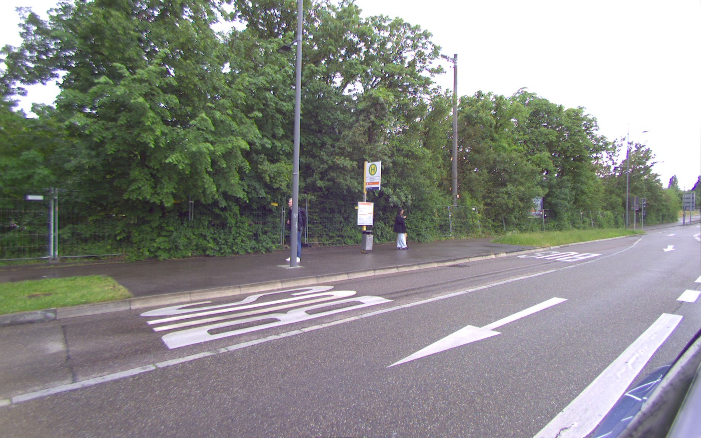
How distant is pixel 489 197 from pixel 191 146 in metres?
22.9

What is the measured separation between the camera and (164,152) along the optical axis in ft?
31.5

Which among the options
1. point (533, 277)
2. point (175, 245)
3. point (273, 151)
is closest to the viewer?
point (533, 277)

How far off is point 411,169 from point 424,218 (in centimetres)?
272

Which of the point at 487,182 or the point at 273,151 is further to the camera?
the point at 487,182

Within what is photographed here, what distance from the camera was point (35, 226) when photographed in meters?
9.84

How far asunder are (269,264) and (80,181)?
539cm

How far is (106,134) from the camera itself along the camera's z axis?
880cm

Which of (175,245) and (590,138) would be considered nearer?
(175,245)

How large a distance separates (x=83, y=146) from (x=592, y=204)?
46701 mm

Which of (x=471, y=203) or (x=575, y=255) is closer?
(x=575, y=255)

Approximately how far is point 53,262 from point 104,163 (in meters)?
2.80

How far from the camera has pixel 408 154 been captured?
1805cm

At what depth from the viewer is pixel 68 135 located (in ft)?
34.9

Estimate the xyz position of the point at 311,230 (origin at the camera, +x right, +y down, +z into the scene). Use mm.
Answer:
(-1507, 651, 15840)

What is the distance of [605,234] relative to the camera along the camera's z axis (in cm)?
2505

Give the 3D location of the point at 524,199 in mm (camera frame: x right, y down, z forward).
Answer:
(14253, -1170, 28898)

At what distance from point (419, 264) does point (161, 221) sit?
8.21 m

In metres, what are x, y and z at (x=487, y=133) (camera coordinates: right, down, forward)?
(11.74, -6.53, 30.13)

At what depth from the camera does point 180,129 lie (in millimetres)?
10751

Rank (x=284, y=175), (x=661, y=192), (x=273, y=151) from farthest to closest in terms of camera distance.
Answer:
(x=661, y=192)
(x=273, y=151)
(x=284, y=175)

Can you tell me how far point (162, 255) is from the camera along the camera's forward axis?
10.8 m

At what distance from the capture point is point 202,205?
1262 centimetres
